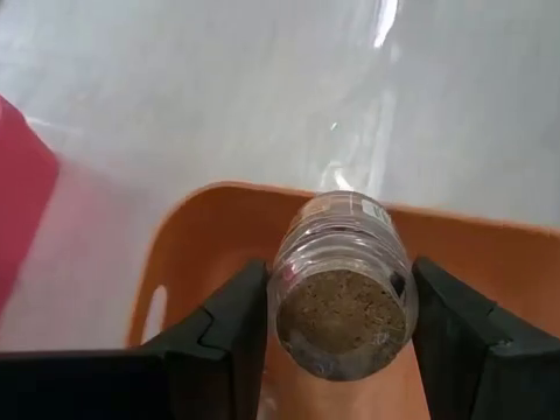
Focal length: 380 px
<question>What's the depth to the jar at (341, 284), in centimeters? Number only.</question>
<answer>7.9</answer>
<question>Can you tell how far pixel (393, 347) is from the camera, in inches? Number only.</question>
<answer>3.2</answer>
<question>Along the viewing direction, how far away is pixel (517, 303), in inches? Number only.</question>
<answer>7.7</answer>
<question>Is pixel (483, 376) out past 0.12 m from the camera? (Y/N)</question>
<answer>N.</answer>
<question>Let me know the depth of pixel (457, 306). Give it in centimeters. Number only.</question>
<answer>7.4</answer>
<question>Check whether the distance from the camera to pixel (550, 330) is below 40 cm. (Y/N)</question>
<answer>Y.</answer>
